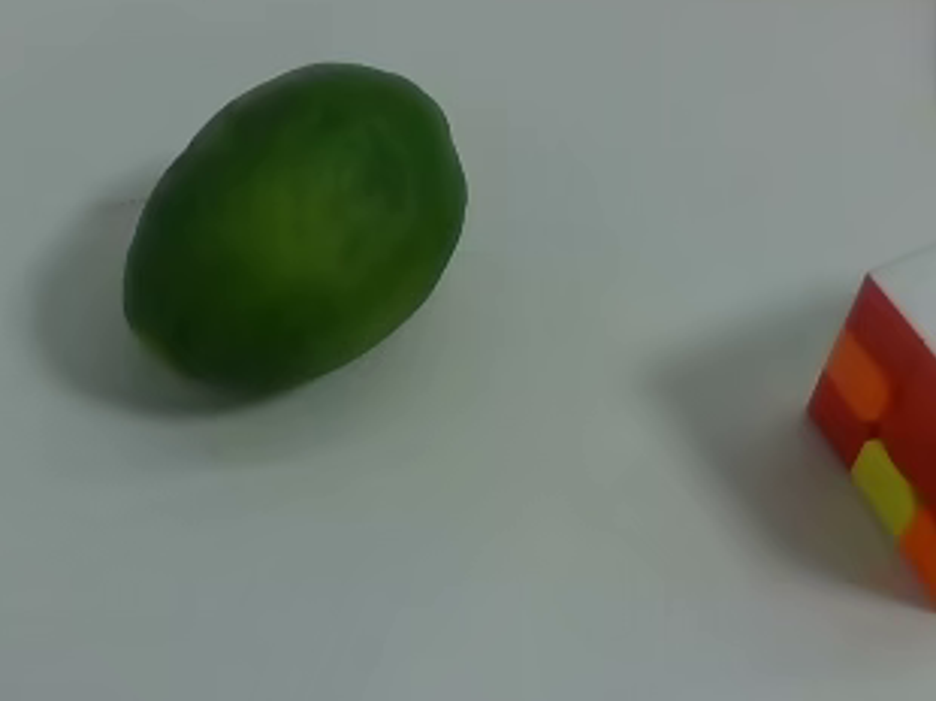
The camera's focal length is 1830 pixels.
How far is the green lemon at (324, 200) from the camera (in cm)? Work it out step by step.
Physical size ≈ 6.8 cm
Edge pixels: (179, 373), (419, 89)
Size in the image = √((419 − 179)² + (373 − 89)²) = 372 px
Distance from the camera = focal length × physical size ÷ size in the image = 1830 × 6.8 ÷ 372 = 33.5 cm
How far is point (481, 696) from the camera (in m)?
0.322
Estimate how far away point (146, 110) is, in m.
0.397
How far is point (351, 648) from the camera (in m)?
0.328
